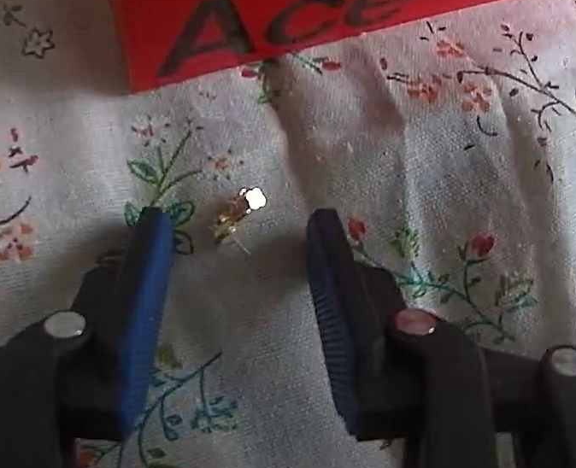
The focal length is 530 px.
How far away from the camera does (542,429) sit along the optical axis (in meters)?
0.071

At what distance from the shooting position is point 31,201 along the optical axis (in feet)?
0.367

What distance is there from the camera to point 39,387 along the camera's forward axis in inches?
2.65

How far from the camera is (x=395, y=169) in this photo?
130mm

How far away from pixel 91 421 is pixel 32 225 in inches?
2.31

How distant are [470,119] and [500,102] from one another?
1.3cm

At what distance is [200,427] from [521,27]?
149mm

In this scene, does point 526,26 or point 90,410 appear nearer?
point 90,410

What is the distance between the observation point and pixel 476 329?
0.128 metres

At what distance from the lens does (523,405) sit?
75 millimetres

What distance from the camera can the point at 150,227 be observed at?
107mm

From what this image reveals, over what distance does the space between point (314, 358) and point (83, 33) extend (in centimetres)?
10.2

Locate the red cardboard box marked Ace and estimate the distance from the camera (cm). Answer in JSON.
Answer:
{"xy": [309, 19], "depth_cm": 12.2}

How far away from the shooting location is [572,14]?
160 mm

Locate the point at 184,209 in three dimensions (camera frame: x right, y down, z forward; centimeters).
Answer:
(-2.4, -0.5, 12.2)

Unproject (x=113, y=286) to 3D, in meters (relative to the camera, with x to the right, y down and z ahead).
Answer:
(-0.031, 0.010, 0.091)

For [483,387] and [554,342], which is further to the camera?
[554,342]

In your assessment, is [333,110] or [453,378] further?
[333,110]
